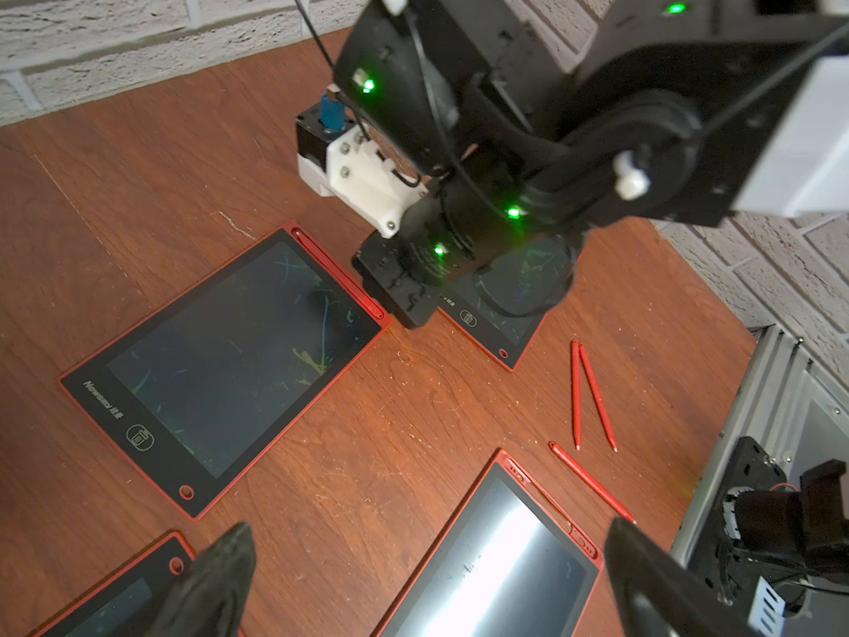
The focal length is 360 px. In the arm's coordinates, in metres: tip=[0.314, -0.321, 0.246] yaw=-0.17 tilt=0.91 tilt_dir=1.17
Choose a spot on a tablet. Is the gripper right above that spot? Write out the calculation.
Tablet: at (195, 390)
Going straight down, the gripper lands at: (355, 503)
Gap right in the image ≈ -0.135 m
Gap up in the image ≈ 0.078 m
Image right, in the arm's axes = (cos(yaw), sin(yaw)) = (cos(-0.17), sin(-0.17)) = (0.986, -0.169)
Image up, in the arm's axes = (-sin(yaw), cos(yaw)) = (0.169, 0.986)
Move = gap right × image right + gap up × image up = -0.135 × (0.986, -0.169) + 0.078 × (0.169, 0.986) = (-0.120, 0.100) m
Goal = tip + move = (0.314, -0.321) + (-0.120, 0.100) = (0.194, -0.221) m
Distance to move = √((-0.120)² + 0.100²) = 0.156 m
Lined up (within 0.02 m)? 0.156 ≥ 0.02, so no
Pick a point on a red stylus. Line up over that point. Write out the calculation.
Red stylus: at (577, 414)
Going straight down, the gripper lands at: (355, 503)
Gap right in the image ≈ 0.228 m
Gap up in the image ≈ 0.079 m
Image right, in the arm's axes = (cos(yaw), sin(yaw)) = (cos(-0.17), sin(-0.17)) = (0.986, -0.169)
Image up, in the arm's axes = (-sin(yaw), cos(yaw)) = (0.169, 0.986)
Move = gap right × image right + gap up × image up = 0.228 × (0.986, -0.169) + 0.079 × (0.169, 0.986) = (0.238, 0.039) m
Goal = tip + move = (0.314, -0.321) + (0.238, 0.039) = (0.552, -0.282) m
Distance to move = √(0.238² + 0.039²) = 0.241 m
Lined up before moving (within 0.02 m)? 0.241 ≥ 0.02, so no
